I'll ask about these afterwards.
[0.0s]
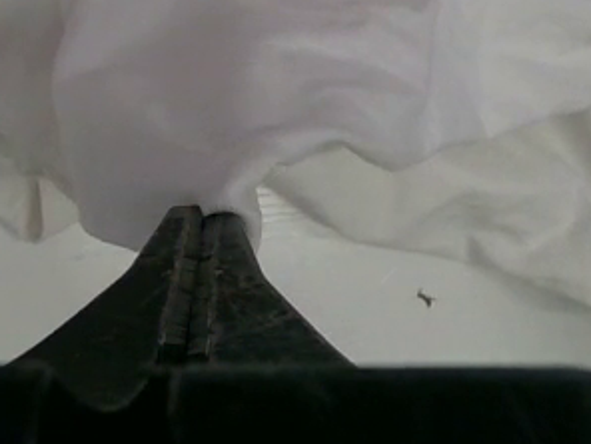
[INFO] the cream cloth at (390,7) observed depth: 0.311 m
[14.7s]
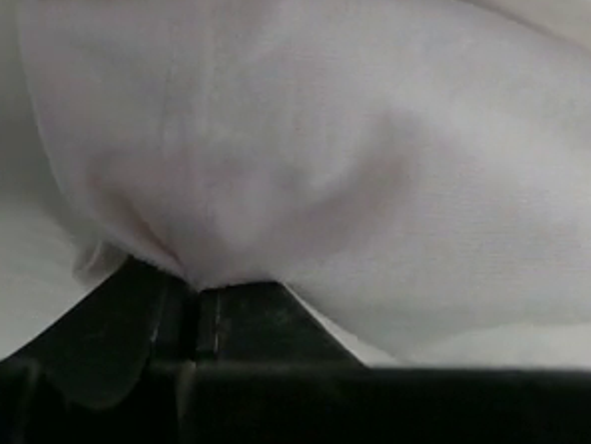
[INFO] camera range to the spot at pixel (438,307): 0.153 m
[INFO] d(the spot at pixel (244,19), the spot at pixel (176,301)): 0.044 m
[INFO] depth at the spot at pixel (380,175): 0.131 m
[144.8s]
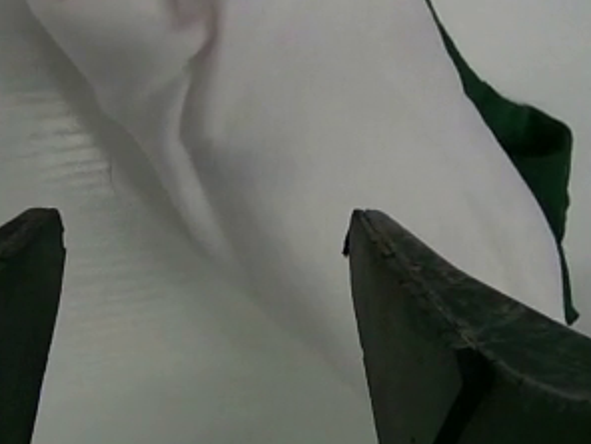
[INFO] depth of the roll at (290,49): 0.207 m
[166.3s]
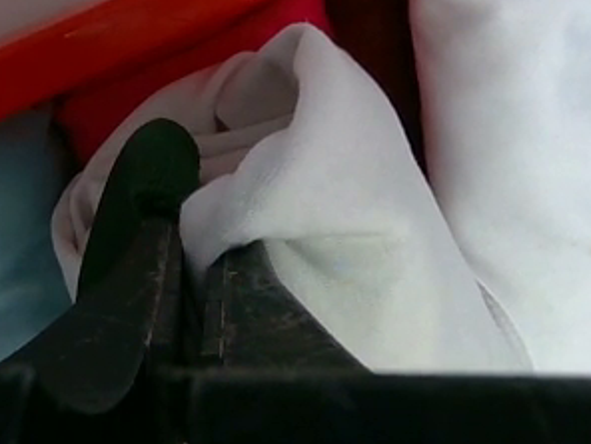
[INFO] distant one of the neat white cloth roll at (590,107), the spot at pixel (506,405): the neat white cloth roll at (590,107)
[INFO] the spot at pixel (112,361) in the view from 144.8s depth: 0.267 m
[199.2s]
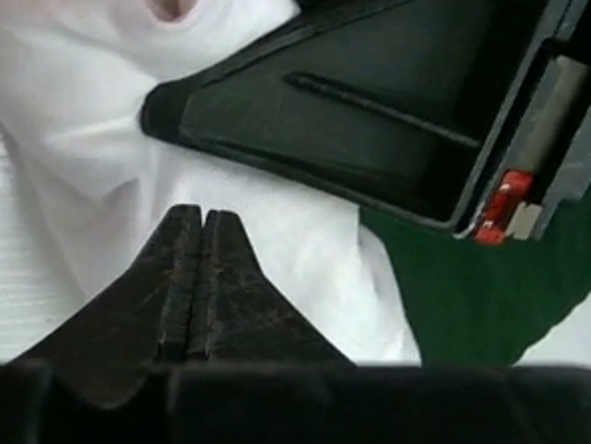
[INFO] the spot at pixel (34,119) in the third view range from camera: 0.219 m
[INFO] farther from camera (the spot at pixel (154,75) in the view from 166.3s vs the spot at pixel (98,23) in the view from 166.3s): the spot at pixel (154,75) in the view from 166.3s
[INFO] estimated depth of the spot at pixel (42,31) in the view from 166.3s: 0.154 m
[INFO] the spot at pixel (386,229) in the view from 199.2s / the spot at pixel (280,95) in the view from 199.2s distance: 0.108 m
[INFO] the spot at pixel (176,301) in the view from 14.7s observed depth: 0.098 m
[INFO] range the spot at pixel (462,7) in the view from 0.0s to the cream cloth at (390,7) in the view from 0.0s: 0.037 m
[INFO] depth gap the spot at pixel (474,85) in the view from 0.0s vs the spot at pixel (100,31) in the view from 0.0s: 0.106 m
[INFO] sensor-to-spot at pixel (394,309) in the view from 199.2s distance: 0.236 m
